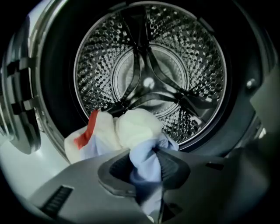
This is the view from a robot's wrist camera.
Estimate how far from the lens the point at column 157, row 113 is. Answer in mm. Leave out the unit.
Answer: 486
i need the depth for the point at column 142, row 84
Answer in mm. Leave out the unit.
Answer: 427
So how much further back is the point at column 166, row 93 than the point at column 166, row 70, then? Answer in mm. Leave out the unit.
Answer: 65
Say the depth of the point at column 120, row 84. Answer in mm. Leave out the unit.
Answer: 441
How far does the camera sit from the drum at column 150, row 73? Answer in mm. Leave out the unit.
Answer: 390
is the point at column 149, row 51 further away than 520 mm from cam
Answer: No.
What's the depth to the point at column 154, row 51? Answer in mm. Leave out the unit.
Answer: 317
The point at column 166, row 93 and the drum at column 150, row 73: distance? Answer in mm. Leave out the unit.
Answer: 169
